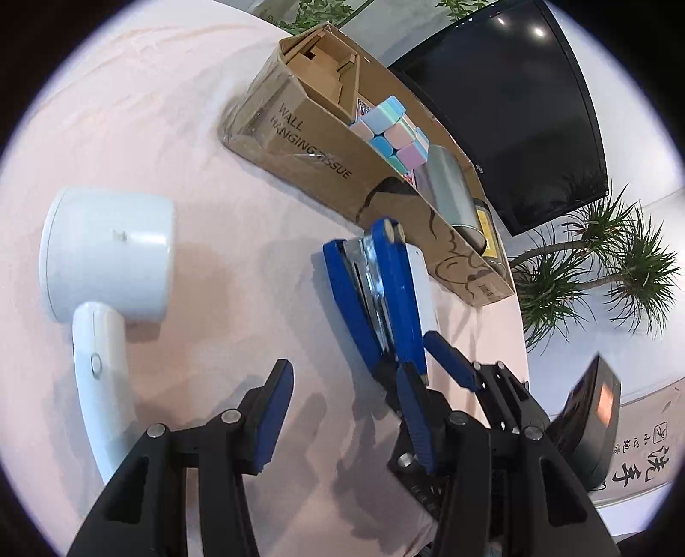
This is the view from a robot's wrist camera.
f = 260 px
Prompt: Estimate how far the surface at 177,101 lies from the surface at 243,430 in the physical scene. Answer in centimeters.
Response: 25.7 cm.

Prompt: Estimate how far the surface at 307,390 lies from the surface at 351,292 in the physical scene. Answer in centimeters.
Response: 7.4 cm.

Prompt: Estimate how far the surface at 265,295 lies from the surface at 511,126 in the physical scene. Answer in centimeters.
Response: 106.3 cm.

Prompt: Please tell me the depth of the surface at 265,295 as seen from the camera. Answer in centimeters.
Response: 16.8 cm.

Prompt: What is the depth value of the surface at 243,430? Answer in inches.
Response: 2.7 in.

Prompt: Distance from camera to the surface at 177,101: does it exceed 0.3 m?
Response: No.

